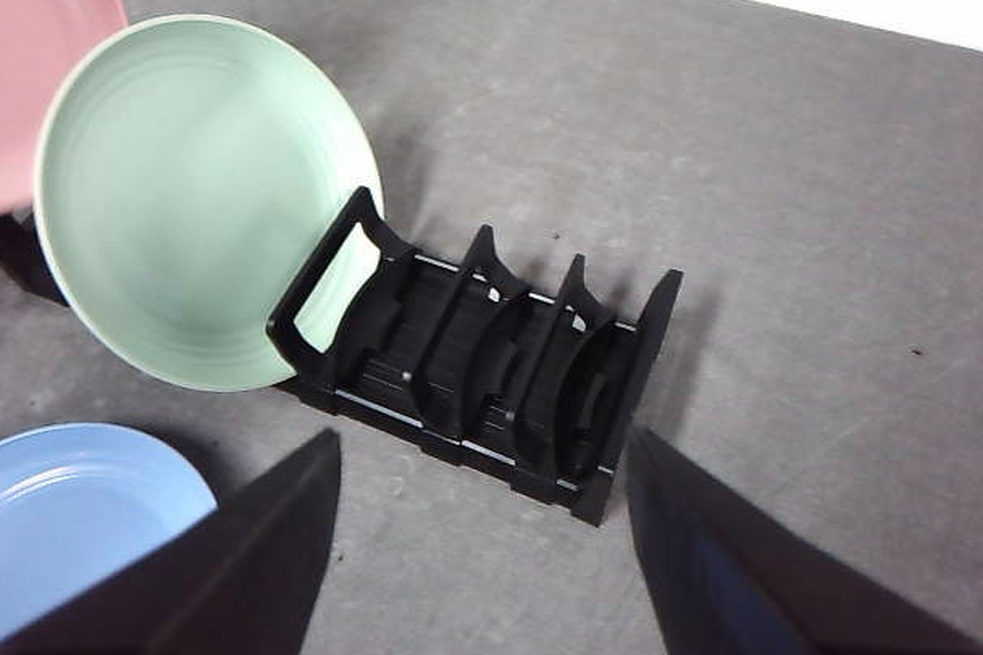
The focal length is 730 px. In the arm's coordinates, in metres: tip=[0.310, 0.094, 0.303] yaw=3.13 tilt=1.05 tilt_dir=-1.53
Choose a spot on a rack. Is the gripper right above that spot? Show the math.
Rack: pixel (483, 360)
Where the gripper would land: below the picture
Error right in the picture ≈ -0.021 m
Error up in the picture ≈ 0.170 m
Picture right, in the arm's axes = (cos(yaw), sin(yaw)) = (cos(3.13), sin(3.13)) = (-1.000, 0.012)
Picture up, in the arm's axes = (-sin(yaw), cos(yaw)) = (-0.012, -1.000)
Move = error right × picture right + error up × picture up = -0.021 × (-1.000, 0.012) + 0.170 × (-0.012, -1.000) = (0.019, -0.170) m
Target = tip + move = (0.310, 0.094) + (0.019, -0.170) = (0.329, -0.076) m
Length of the move = √(0.019² + (-0.170)²) = 0.171 m
Lined up (within 0.02 m)? 0.171 ≥ 0.02, so no
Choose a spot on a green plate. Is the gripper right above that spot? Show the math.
Green plate: pixel (194, 200)
Where the gripper would land: below the picture
Error right in the picture ≈ -0.175 m
Error up in the picture ≈ 0.230 m
Picture right, in the arm's axes = (cos(yaw), sin(yaw)) = (cos(3.13), sin(3.13)) = (-1.000, 0.012)
Picture up, in the arm's axes = (-sin(yaw), cos(yaw)) = (-0.012, -1.000)
Move = error right × picture right + error up × picture up = -0.175 × (-1.000, 0.012) + 0.230 × (-0.012, -1.000) = (0.172, -0.232) m
Target = tip + move = (0.310, 0.094) + (0.172, -0.232) = (0.482, -0.138) m
Length of the move = √(0.172² + (-0.232)²) = 0.289 m
Lined up (within 0.02 m)? 0.289 ≥ 0.02, so no
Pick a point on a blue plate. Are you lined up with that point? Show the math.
Blue plate: pixel (47, 523)
Where the gripper would land: below the picture
Error right in the picture ≈ -0.256 m
Error up in the picture ≈ 0.086 m
Picture right, in the arm's axes = (cos(yaw), sin(yaw)) = (cos(3.13), sin(3.13)) = (-1.000, 0.012)
Picture up, in the arm's axes = (-sin(yaw), cos(yaw)) = (-0.012, -1.000)
Move = error right × picture right + error up × picture up = -0.256 × (-1.000, 0.012) + 0.086 × (-0.012, -1.000) = (0.255, -0.089) m
Target = tip + move = (0.310, 0.094) + (0.255, -0.089) = (0.565, 0.005) m
Length of the move = √(0.255² + (-0.089)²) = 0.270 m
Lined up (within 0.02 m)? 0.270 ≥ 0.02, so no
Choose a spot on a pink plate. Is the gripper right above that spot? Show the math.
Pink plate: pixel (15, 37)
Where the gripper would land: below the picture
Error right in the picture ≈ -0.274 m
Error up in the picture ≈ 0.307 m
Picture right, in the arm's axes = (cos(yaw), sin(yaw)) = (cos(3.13), sin(3.13)) = (-1.000, 0.012)
Picture up, in the arm's axes = (-sin(yaw), cos(yaw)) = (-0.012, -1.000)
Move = error right × picture right + error up × picture up = -0.274 × (-1.000, 0.012) + 0.307 × (-0.012, -1.000) = (0.270, -0.310) m
Target = tip + move = (0.310, 0.094) + (0.270, -0.310) = (0.580, -0.216) m
Length of the move = √(0.270² + (-0.310)²) = 0.411 m
Lined up (within 0.02 m)? 0.411 ≥ 0.02, so no
